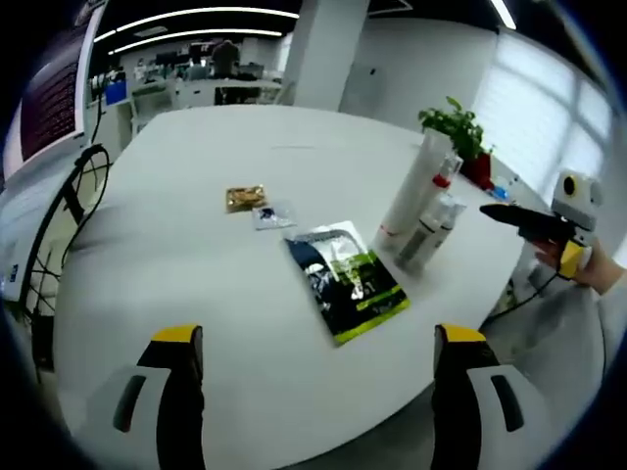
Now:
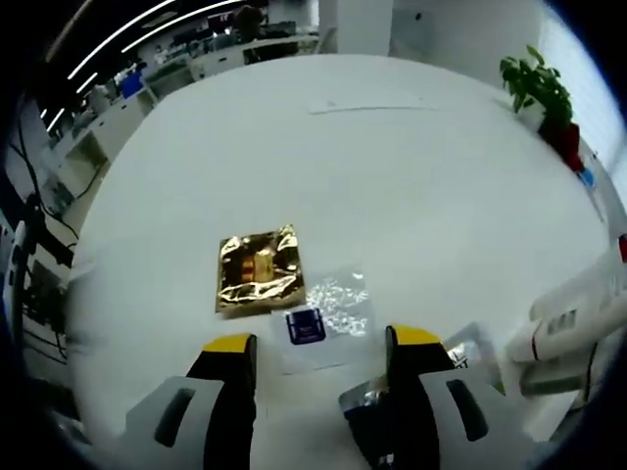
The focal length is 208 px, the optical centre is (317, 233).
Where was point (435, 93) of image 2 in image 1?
[356, 139]
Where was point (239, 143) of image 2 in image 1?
[232, 154]
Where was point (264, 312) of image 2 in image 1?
[249, 209]
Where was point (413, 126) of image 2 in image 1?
[329, 156]
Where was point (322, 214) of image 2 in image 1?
[275, 184]
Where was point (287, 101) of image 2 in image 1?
[258, 137]
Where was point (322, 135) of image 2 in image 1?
[277, 156]
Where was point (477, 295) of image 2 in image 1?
[349, 216]
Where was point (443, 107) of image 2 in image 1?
[357, 147]
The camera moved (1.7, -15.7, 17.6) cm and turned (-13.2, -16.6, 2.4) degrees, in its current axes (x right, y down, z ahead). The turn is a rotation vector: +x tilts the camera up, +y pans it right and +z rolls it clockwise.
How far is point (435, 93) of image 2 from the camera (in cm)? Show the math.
Same point in image 1: (356, 139)
Lens distortion: too large to triangulate
Estimated depth ≈ 36.8 cm
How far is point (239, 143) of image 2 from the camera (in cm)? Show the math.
Same point in image 1: (232, 154)
Lens distortion: too large to triangulate
Estimated depth ≈ 23.8 cm
